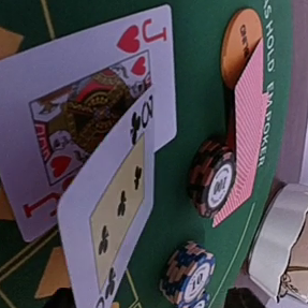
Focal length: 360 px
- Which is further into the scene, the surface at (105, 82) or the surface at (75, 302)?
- The surface at (105, 82).
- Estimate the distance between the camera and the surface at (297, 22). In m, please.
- ~0.286 metres.
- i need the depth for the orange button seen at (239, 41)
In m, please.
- ~0.193 metres.
